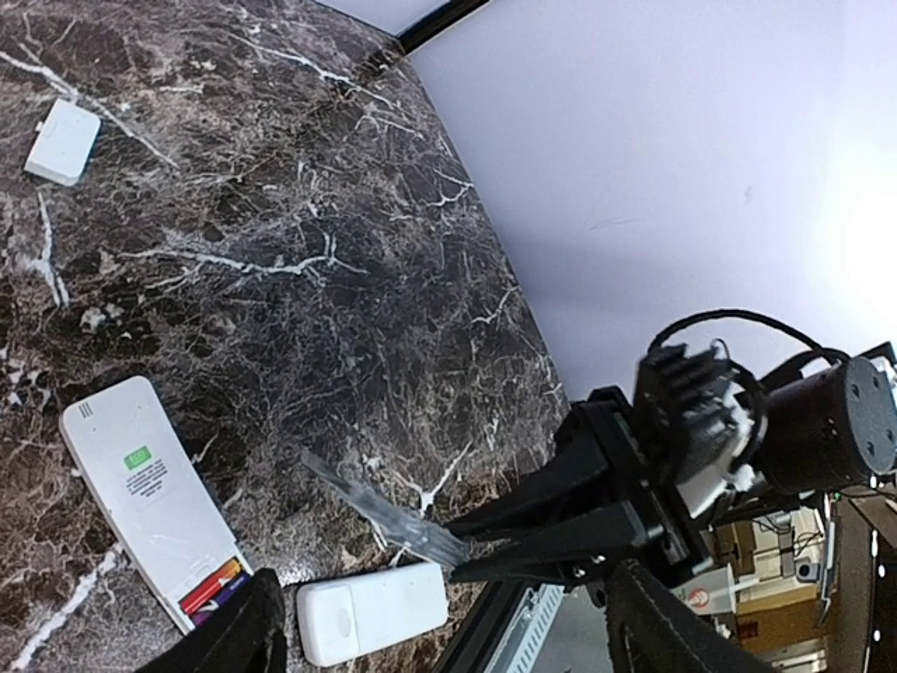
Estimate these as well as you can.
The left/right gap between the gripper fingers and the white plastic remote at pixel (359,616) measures 52 mm left.
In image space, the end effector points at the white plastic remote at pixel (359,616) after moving down.
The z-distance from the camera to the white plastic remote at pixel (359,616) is 270 mm.
